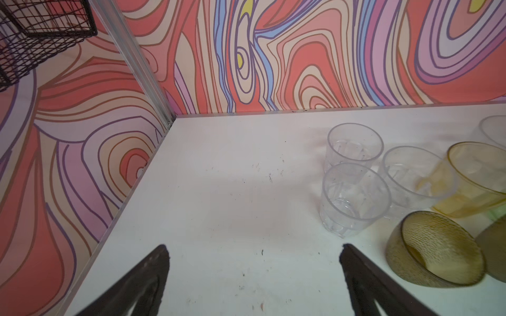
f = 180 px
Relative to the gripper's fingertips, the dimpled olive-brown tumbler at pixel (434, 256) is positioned 239 mm to the right, 129 mm down and 90 mm forward.
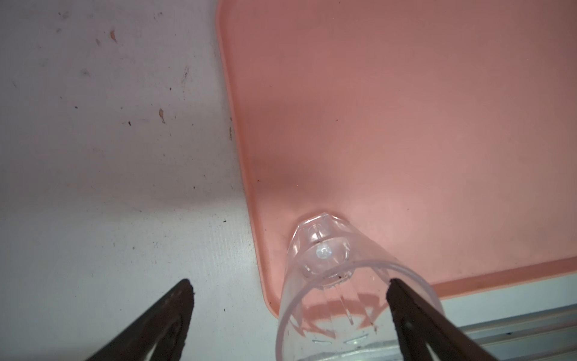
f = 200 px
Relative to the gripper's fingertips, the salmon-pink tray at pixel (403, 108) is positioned 96 mm to the right, 60 mm up and 114 mm forward.
